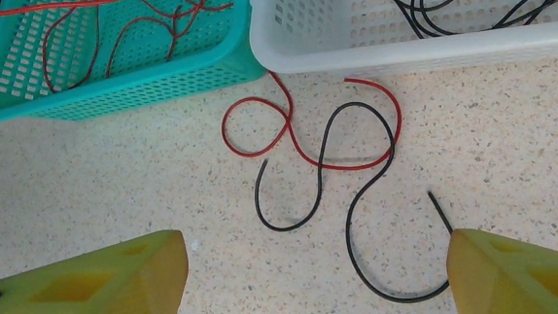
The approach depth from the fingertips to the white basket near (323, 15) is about 11.2 inches.
